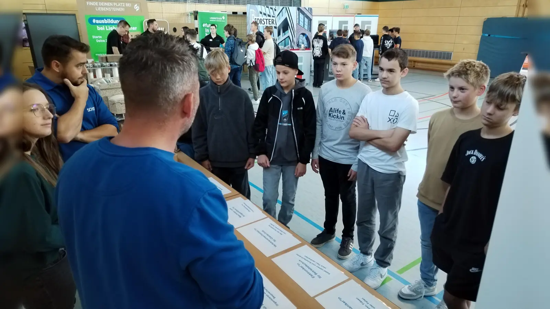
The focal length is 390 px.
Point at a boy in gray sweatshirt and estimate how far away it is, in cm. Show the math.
Location: (338, 148)
Edges: (339, 256), (342, 44)
Span in pixels = √((342 − 339)² + (256 − 44)²) = 212 px
Actual span ≈ 161.2 cm
Distance = focal length × actual span ÷ span in pixels = 390 × 161.2 ÷ 212 = 296.5 cm
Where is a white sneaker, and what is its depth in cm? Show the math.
Location: (417, 290)
Edges: (397, 293), (435, 288)
Span in pixels = √((435 − 397)² + (293 − 288)²) = 38 px
Actual span ≈ 25.6 cm
Distance = focal length × actual span ÷ span in pixels = 390 × 25.6 ÷ 38 = 262.7 cm
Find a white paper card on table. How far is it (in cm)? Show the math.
Location: (309, 270)
Edges: (277, 256), (339, 282)
Span in pixels = √((339 − 277)² + (282 − 256)²) = 67 px
Actual span ≈ 31.4 cm
Distance = focal length × actual span ÷ span in pixels = 390 × 31.4 ÷ 67 = 182.8 cm
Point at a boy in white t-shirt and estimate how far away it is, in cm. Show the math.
Location: (382, 165)
Edges: (370, 286), (393, 48)
Span in pixels = √((393 − 370)² + (286 − 48)²) = 239 px
Actual span ≈ 162.7 cm
Distance = focal length × actual span ÷ span in pixels = 390 × 162.7 ÷ 239 = 265.5 cm
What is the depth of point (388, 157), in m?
2.644
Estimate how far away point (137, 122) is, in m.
1.332
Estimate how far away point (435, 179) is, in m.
2.380
